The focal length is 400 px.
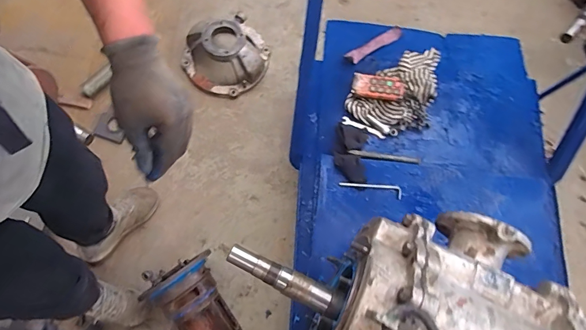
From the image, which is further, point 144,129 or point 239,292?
point 239,292

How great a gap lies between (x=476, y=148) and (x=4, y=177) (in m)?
1.227

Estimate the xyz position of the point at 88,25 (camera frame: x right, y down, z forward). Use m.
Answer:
(-0.787, -0.536, 1.480)

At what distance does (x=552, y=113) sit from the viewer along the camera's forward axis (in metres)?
1.640

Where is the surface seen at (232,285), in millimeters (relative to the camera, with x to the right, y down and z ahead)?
(-197, 390, 1295)

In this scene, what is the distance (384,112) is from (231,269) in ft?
2.309

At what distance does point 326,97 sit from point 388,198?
0.371 meters

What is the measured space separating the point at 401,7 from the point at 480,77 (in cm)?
50.9

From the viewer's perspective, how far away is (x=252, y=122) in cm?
147.0

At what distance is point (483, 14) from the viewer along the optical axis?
165.0cm

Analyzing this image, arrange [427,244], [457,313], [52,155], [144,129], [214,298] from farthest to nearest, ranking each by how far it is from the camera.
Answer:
[214,298], [427,244], [457,313], [52,155], [144,129]

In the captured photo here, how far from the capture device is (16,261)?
64.3 cm

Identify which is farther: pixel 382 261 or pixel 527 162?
pixel 527 162

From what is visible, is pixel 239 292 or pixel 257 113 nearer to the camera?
pixel 239 292

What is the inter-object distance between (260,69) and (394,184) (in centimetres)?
64.7

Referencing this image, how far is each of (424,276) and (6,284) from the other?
0.713m

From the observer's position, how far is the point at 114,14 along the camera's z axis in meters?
0.409

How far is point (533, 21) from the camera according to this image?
1.641 meters

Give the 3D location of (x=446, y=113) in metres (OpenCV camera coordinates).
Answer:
(0.491, -0.165, 1.292)

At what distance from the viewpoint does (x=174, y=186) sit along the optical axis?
1.376 meters

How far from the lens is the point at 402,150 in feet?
4.115

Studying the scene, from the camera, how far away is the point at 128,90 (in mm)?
437

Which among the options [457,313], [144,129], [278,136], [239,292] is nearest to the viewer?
[144,129]
